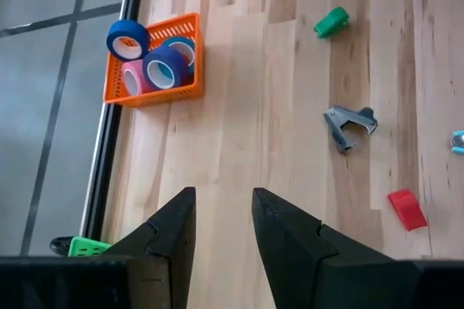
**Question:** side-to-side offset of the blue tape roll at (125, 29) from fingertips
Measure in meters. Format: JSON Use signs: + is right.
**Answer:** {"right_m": -0.120}

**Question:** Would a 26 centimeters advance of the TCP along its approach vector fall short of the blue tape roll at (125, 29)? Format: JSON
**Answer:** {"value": true}

